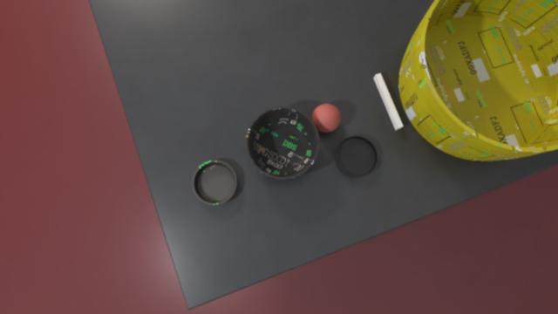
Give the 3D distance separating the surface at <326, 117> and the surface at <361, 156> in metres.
about 0.086 m
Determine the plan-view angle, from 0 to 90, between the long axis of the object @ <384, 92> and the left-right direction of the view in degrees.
about 70 degrees
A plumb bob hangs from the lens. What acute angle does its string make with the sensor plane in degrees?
about 80 degrees
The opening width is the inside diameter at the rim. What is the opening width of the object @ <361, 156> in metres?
about 0.061 m
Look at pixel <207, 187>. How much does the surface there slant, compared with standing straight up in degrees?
about 90 degrees
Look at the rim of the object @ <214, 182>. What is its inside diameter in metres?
about 0.061 m
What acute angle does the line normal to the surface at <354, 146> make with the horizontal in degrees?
about 90 degrees
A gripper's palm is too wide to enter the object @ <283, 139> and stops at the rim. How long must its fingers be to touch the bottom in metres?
about 0.046 m
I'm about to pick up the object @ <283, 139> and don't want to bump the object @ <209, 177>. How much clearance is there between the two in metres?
about 0.034 m
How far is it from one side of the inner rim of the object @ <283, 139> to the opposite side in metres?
about 0.100 m
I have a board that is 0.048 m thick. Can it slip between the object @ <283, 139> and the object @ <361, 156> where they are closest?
no
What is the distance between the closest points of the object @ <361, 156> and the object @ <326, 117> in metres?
about 0.021 m
